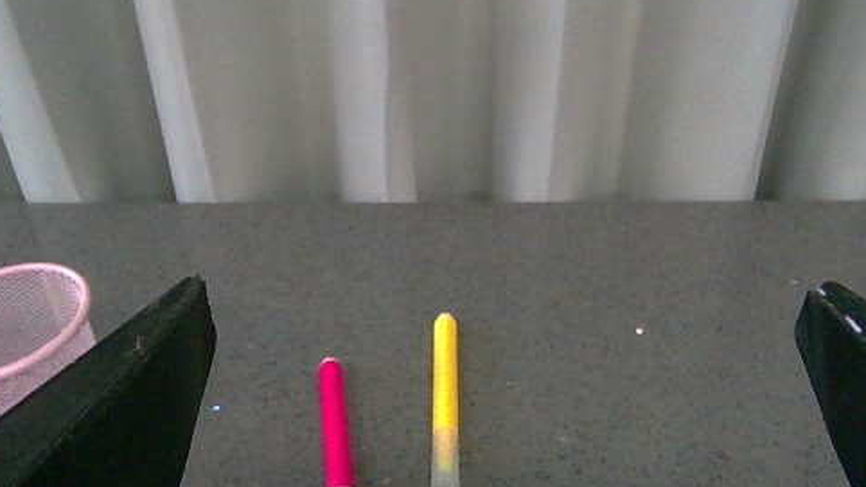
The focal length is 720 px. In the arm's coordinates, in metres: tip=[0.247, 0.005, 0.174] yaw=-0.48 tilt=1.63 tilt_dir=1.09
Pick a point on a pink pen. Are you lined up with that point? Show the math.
Pink pen: pixel (333, 401)
Going straight down, the gripper lands: below the image
Error right in the image ≈ -0.079 m
Error up in the image ≈ 0.233 m
Image right, in the arm's axes = (cos(yaw), sin(yaw)) = (cos(-0.48), sin(-0.48)) = (0.887, -0.462)
Image up, in the arm's axes = (-sin(yaw), cos(yaw)) = (0.462, 0.887)
Move = error right · image right + error up · image up = -0.079 · (0.887, -0.462) + 0.233 · (0.462, 0.887) = (0.038, 0.243) m
Goal = tip + move = (0.247, 0.005) + (0.038, 0.243) = (0.285, 0.248) m
Length of the move = √(0.038² + 0.243²) = 0.246 m
Lined up (within 0.02 m)? 0.246 ≥ 0.02, so no
